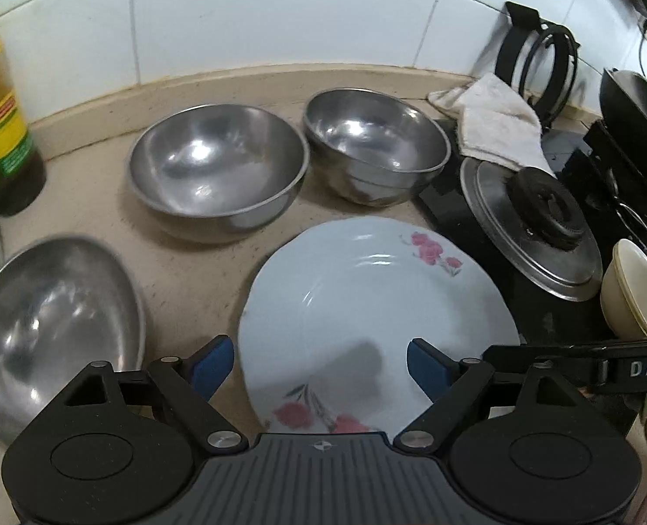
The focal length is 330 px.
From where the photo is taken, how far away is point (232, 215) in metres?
0.167

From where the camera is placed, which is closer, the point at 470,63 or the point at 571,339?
the point at 571,339

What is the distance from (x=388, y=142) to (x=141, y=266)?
21.3 cm

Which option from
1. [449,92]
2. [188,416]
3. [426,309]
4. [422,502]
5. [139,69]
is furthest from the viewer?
[449,92]

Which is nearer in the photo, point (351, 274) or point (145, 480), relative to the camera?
point (145, 480)

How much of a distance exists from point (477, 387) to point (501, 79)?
1.553 ft

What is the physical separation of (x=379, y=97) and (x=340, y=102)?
0.037m

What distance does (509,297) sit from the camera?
224mm

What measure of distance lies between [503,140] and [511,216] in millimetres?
133

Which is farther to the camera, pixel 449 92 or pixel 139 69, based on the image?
pixel 449 92

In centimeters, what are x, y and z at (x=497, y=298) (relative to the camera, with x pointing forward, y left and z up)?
(21.0, -12.3, -2.5)

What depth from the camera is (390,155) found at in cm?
26.0

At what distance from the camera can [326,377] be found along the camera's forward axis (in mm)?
167

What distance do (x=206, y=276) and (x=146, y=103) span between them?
189mm

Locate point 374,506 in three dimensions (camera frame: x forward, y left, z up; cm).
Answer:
(4.1, -0.8, -3.9)

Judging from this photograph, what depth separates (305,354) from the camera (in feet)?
0.557

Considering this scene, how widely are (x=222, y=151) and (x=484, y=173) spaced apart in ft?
0.833

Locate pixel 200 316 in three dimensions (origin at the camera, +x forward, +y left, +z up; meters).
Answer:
(0.180, 0.071, -0.031)

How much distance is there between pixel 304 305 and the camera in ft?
0.610

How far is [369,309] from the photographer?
196 millimetres

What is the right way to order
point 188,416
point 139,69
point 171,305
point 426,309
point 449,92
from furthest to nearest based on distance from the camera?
1. point 449,92
2. point 139,69
3. point 426,309
4. point 171,305
5. point 188,416

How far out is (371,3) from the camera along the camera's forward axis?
0.269 m

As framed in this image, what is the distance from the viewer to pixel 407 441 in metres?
0.061
